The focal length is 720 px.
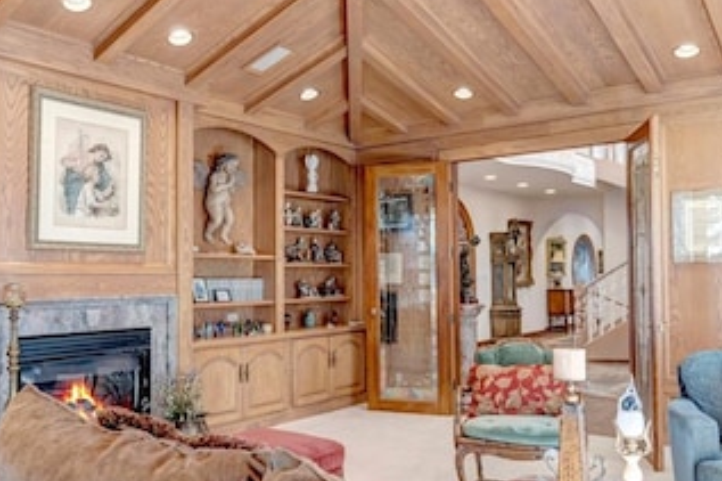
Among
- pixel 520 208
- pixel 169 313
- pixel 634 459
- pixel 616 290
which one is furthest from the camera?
pixel 520 208

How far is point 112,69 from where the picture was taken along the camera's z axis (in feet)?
15.9

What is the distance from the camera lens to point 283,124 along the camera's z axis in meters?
6.40

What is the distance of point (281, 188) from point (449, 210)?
1.58m

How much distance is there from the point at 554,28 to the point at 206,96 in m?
2.59

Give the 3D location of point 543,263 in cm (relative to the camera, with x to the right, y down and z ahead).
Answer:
(350, 45, 1398)

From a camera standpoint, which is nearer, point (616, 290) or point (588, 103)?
point (588, 103)

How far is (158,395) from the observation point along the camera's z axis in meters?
4.95

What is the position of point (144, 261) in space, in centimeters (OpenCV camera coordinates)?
(-154, 15, 501)

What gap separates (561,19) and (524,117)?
4.73 feet

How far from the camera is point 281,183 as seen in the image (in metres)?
6.41

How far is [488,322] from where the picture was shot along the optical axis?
1279cm

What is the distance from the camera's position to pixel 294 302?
6.60 m

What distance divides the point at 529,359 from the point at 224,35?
9.75 feet

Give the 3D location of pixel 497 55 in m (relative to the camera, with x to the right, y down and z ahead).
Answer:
(0.99, -1.35, 5.33)

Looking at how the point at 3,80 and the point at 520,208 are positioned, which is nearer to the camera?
the point at 3,80

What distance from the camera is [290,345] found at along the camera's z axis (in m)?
6.30

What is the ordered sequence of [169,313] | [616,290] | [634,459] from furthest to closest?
[616,290]
[169,313]
[634,459]

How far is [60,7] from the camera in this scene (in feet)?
13.8

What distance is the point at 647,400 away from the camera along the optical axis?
4951 mm

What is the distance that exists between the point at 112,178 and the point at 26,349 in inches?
49.7

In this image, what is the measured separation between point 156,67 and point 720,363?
404 cm

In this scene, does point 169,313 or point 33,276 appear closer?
point 33,276
